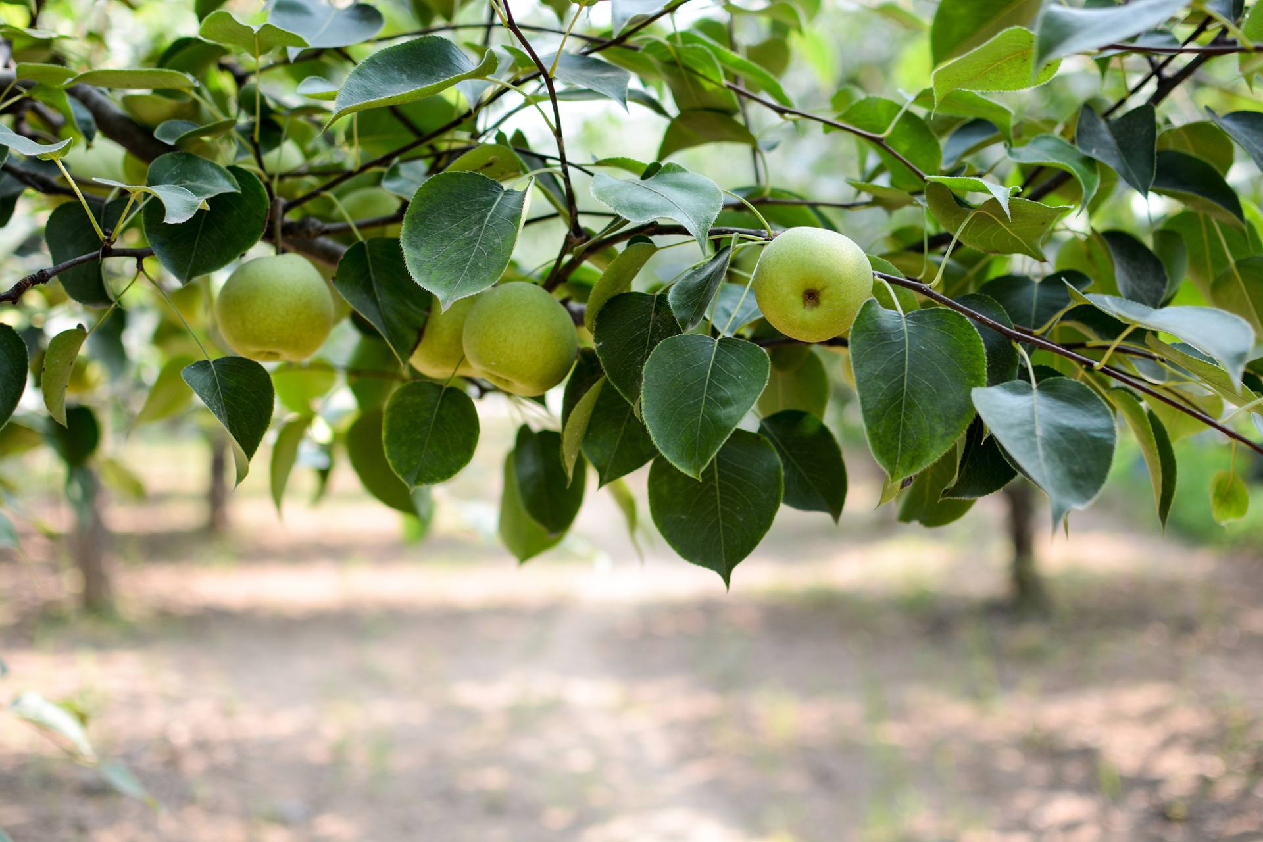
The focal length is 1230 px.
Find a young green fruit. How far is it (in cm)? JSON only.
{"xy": [812, 283], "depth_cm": 67.8}
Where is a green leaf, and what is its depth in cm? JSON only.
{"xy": [1187, 327], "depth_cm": 60.8}
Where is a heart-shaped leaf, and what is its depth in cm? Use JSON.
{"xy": [915, 383], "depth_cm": 64.1}
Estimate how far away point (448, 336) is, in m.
0.881
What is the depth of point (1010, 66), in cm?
74.9
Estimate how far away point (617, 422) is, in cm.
78.2
